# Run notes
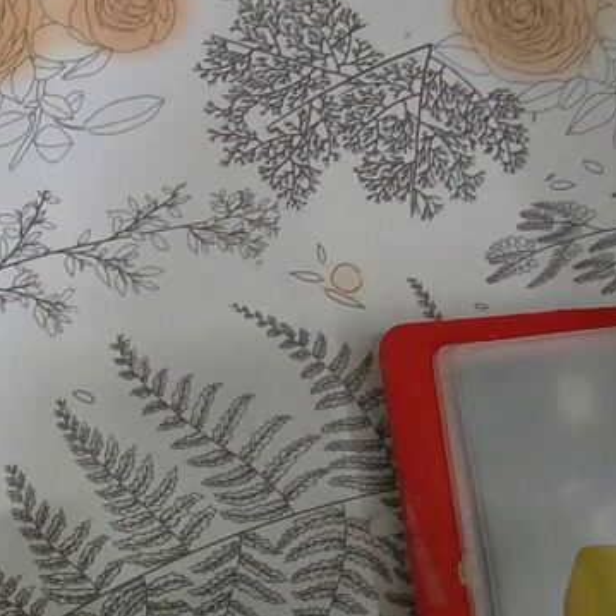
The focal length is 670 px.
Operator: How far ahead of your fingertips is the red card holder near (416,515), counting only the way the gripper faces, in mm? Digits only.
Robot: 42
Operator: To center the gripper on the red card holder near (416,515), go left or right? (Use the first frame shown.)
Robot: right
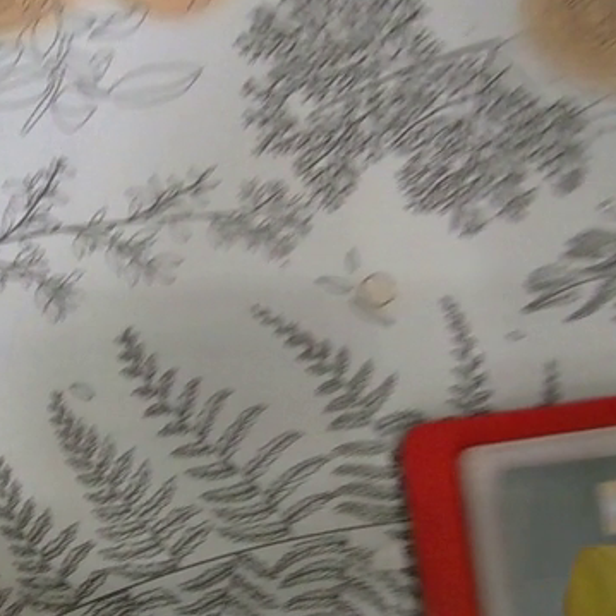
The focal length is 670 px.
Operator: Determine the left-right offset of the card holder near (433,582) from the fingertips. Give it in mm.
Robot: 43 to the right
